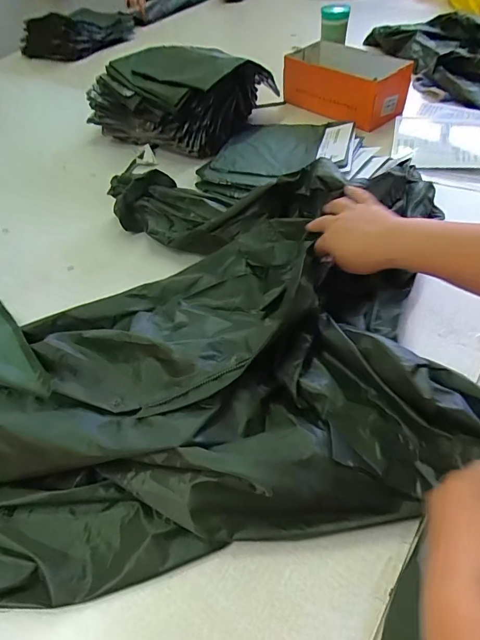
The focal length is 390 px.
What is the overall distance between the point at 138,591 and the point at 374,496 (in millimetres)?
267

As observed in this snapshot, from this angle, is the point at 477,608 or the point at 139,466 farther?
the point at 139,466

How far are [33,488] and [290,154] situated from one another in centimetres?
81.5

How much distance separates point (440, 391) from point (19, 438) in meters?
0.49

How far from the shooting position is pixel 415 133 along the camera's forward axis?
42.45 inches

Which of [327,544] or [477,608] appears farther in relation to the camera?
[327,544]

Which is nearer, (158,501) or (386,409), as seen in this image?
(158,501)

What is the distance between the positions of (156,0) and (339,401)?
193.6 cm

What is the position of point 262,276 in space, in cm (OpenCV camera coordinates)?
(3.5, -6.8, 60.3)

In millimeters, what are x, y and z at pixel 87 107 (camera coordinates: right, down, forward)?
(-392, -548, 994)

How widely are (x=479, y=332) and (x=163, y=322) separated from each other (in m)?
0.47

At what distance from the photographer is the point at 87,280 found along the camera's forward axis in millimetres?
704

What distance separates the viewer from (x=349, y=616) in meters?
0.37

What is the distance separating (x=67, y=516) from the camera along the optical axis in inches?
17.78

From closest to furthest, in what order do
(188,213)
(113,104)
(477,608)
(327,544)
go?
(477,608)
(327,544)
(188,213)
(113,104)

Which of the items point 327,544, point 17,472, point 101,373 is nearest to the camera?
point 327,544

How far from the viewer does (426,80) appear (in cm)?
119.9

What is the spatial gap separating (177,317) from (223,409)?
17.7 cm

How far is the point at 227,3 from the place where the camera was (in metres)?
1.69

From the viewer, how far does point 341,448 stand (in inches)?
16.92

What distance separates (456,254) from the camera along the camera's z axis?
38.2cm

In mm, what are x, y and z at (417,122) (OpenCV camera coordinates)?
(489, -545, 1063)

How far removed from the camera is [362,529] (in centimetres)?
41.1
